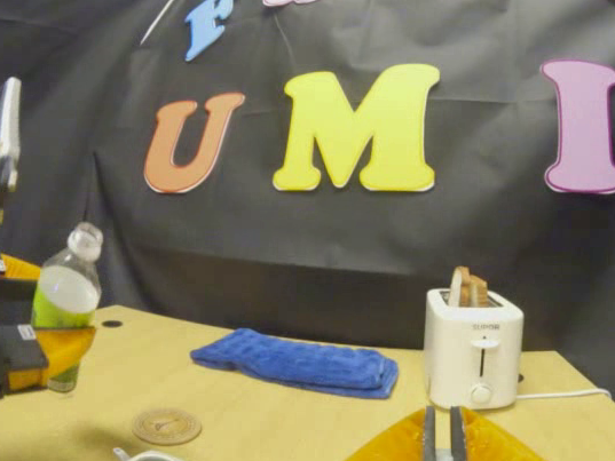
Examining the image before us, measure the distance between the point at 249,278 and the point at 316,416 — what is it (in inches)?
15.97

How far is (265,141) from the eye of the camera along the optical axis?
2.656ft

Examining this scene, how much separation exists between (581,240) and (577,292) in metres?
0.11

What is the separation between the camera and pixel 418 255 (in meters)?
0.64

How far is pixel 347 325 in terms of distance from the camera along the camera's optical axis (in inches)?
27.71

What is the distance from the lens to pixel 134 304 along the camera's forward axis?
0.96 metres

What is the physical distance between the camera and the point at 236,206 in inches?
32.08

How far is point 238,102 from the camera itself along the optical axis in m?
0.87

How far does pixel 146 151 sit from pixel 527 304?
1043 millimetres

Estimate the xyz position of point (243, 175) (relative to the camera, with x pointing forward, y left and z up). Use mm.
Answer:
(819, 149, 136)

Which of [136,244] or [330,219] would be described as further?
[136,244]

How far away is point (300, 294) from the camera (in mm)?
736

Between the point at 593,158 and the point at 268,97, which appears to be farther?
the point at 268,97

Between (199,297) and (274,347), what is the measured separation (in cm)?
27.8

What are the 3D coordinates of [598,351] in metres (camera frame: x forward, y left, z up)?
(0.478, -0.502, -0.256)

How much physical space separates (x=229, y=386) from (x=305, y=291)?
0.27m

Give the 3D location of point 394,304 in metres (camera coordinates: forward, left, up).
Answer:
(0.660, -0.157, -0.157)

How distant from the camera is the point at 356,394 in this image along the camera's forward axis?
48.9cm

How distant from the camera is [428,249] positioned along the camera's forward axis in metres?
0.63

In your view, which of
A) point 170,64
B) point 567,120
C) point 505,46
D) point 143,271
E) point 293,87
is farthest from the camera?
point 170,64

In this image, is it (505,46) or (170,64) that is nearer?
(505,46)

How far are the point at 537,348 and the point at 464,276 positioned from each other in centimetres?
28.1

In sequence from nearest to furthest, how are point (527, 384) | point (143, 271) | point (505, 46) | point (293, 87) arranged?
1. point (527, 384)
2. point (505, 46)
3. point (293, 87)
4. point (143, 271)
